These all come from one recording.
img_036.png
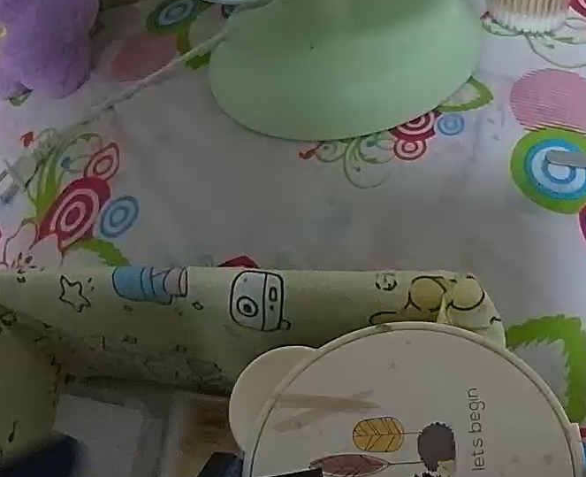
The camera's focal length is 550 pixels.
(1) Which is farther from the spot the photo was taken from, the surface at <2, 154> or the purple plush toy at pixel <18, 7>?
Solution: the surface at <2, 154>
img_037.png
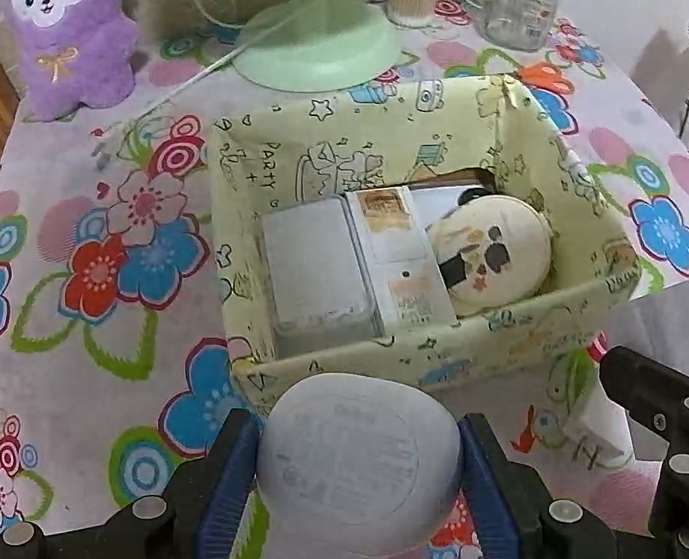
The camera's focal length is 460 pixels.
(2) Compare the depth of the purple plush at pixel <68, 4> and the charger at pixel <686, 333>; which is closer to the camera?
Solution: the charger
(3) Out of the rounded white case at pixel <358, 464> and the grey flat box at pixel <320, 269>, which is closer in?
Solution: the rounded white case
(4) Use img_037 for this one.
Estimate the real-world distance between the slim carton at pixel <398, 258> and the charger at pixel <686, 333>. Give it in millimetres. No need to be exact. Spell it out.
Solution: one hundred seventy-six millimetres
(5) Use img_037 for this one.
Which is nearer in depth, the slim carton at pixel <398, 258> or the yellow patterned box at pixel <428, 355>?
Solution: the yellow patterned box
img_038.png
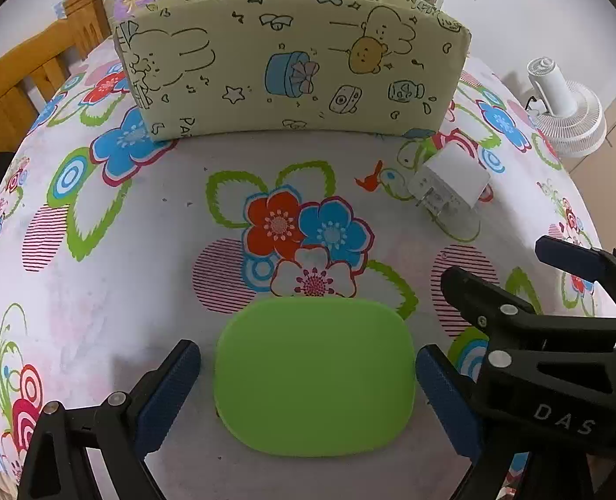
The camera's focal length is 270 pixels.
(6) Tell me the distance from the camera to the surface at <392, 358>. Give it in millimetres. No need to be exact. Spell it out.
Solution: one hundred eleven millimetres
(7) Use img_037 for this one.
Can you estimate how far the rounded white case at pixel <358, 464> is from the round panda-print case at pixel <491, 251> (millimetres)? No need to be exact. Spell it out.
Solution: two hundred millimetres
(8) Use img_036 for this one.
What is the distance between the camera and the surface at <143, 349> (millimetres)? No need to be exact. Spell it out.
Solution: one hundred eighty-six millimetres
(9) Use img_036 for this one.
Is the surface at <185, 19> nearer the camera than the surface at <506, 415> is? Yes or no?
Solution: no
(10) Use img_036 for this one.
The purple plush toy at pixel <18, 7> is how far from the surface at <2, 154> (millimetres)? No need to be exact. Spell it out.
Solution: one hundred eleven millimetres
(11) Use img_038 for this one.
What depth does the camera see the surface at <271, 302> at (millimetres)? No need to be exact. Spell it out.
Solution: one hundred seventeen millimetres
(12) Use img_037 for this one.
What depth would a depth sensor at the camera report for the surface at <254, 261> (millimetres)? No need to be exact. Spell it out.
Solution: two hundred thirty-four millimetres
